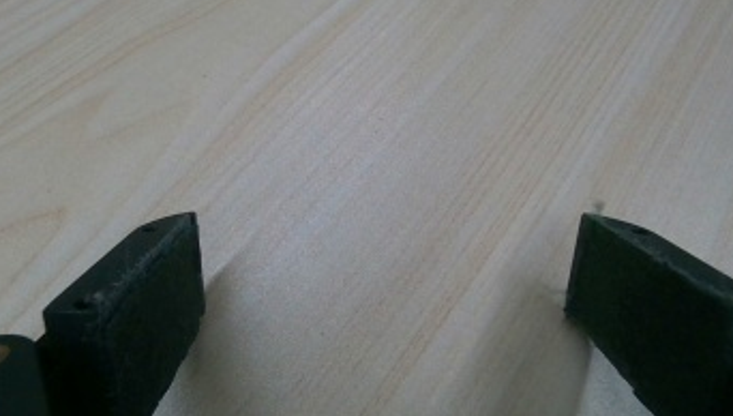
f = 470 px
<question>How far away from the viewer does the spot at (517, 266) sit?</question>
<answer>Approximately 4.3 in.</answer>
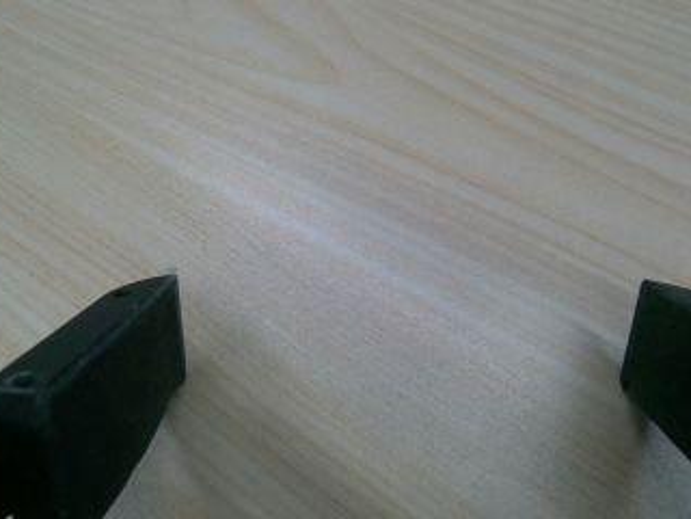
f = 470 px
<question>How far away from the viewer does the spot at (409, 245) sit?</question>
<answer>Approximately 4.4 in.</answer>
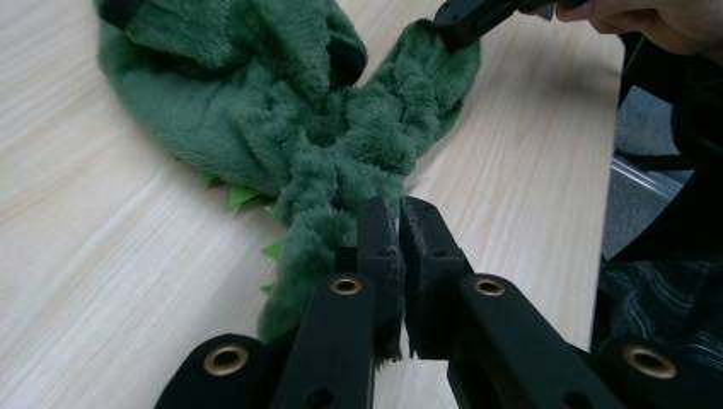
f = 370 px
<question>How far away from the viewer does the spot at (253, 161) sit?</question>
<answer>Approximately 6.8 in.</answer>
